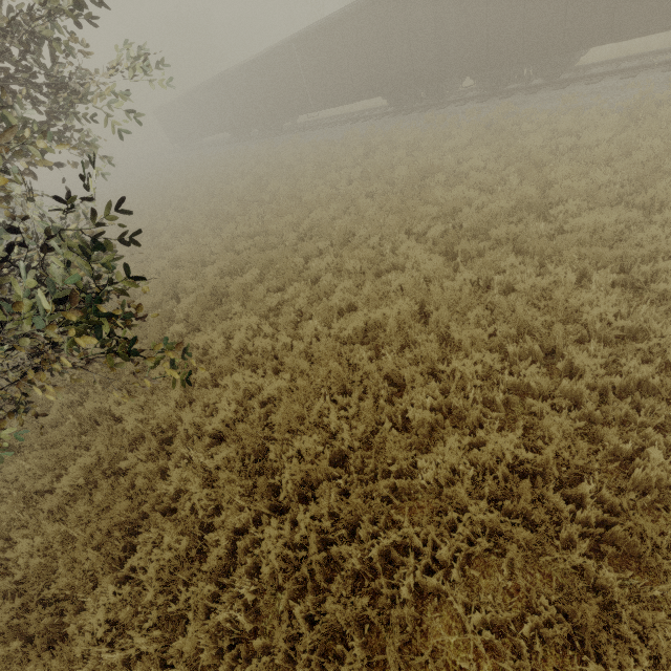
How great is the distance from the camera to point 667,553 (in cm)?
317

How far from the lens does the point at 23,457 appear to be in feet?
21.8

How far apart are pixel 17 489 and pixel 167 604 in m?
4.68

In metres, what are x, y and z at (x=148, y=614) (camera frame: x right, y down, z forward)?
(-2.32, 3.47, 4.16)

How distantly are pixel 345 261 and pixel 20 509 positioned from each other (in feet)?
26.0

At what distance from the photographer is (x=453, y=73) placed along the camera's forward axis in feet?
50.7

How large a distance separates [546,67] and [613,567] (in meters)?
16.2

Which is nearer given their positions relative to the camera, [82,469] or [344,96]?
[82,469]

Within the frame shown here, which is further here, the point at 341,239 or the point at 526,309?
the point at 341,239

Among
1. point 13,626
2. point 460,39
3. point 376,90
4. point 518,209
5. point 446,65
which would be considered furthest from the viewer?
point 376,90

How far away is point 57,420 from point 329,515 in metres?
7.20

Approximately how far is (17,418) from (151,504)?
272cm

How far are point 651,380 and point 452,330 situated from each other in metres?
2.67

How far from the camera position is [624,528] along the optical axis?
3.51 meters

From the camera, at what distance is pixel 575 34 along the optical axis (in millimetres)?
11117

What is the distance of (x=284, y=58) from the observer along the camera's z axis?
20.3m

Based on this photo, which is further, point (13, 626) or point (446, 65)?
point (446, 65)

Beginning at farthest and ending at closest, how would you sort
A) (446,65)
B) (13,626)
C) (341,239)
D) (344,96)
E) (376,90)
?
(344,96) → (376,90) → (446,65) → (341,239) → (13,626)

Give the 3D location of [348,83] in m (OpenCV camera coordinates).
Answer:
(0.72, -13.77, 18.33)

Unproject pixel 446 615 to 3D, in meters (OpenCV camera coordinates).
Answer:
(1.14, 2.89, 3.46)

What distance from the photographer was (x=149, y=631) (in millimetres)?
3941

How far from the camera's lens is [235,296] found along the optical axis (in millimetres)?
9070
